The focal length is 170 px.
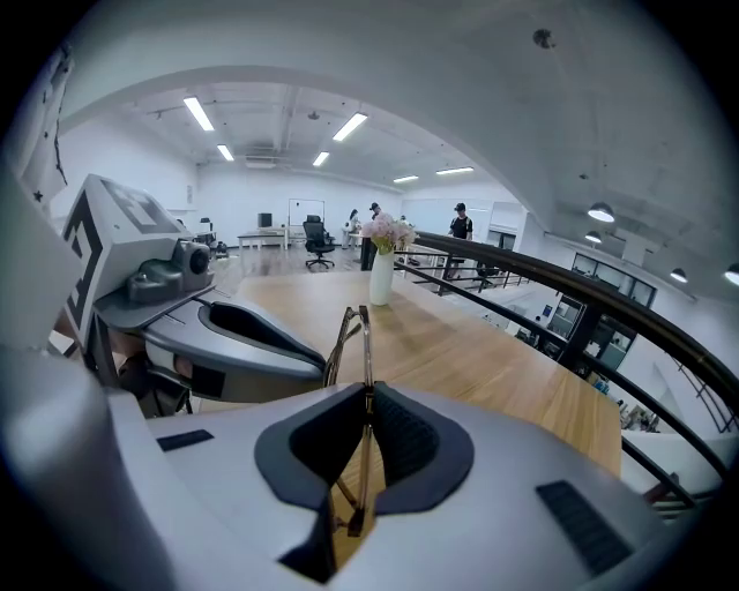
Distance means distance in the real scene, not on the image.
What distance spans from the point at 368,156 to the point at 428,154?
68.42 inches

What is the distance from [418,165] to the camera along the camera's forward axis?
14.878 ft

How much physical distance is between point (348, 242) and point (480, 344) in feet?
18.930

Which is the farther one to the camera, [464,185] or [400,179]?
[400,179]

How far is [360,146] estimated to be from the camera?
12.494 feet

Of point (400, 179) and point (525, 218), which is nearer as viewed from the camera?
point (525, 218)

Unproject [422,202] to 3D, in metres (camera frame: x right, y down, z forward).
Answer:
(1.683, -3.105, 5.200)

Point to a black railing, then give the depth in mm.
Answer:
(521, 271), 517 mm

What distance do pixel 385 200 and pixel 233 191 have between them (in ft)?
16.335

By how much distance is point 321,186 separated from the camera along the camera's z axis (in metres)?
5.160

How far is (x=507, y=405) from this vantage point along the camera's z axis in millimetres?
251

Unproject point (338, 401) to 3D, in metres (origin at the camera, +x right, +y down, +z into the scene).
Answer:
(-0.017, 0.055, 0.083)

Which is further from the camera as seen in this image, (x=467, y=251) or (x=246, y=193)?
(x=246, y=193)

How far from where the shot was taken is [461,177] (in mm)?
4240

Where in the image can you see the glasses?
(367, 336)

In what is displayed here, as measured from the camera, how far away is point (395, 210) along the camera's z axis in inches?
218.28

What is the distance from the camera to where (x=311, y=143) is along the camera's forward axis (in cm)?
369.9

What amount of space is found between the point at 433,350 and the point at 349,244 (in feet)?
18.991

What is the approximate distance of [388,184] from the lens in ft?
17.836
